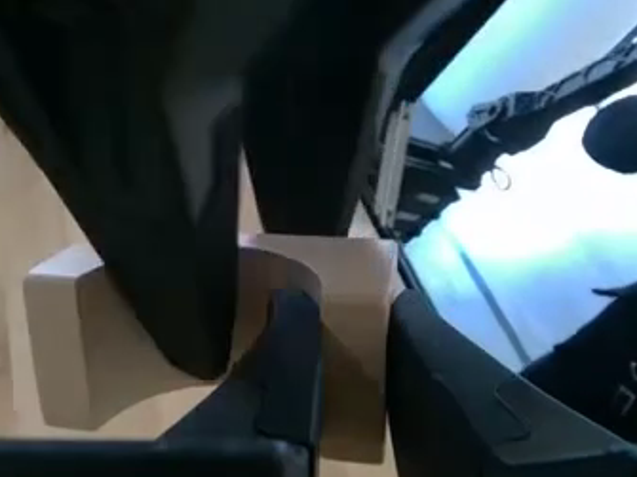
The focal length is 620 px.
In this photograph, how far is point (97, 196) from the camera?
10.0cm

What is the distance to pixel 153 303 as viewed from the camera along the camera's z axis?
0.376ft

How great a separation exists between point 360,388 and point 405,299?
0.051 feet

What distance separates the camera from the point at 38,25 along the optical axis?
8.4 cm

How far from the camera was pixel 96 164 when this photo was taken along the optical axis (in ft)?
0.32

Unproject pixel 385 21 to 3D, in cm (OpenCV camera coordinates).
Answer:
(1.4, -4.8, 13.4)

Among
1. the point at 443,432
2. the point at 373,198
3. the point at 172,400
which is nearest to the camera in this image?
the point at 443,432

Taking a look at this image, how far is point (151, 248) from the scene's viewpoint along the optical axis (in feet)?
0.35

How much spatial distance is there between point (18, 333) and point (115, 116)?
0.37 m

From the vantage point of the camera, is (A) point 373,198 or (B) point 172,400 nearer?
(B) point 172,400

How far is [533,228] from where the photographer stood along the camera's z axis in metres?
2.87

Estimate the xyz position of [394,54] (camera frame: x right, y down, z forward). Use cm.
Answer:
(1.7, -4.2, 13.9)

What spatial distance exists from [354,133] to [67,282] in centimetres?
7.0

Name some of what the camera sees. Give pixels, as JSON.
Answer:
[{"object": "wood block", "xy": [333, 339]}]

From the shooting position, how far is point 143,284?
0.365 feet

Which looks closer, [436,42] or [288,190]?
[288,190]

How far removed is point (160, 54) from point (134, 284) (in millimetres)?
47

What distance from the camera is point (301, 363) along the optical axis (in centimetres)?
7.5
